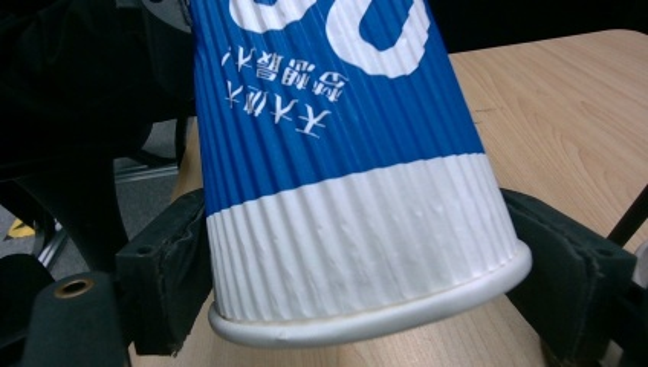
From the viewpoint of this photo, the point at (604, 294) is six centimetres away.
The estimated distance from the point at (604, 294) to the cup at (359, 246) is five centimetres.
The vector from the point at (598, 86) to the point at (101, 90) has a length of forty-nine centimetres.
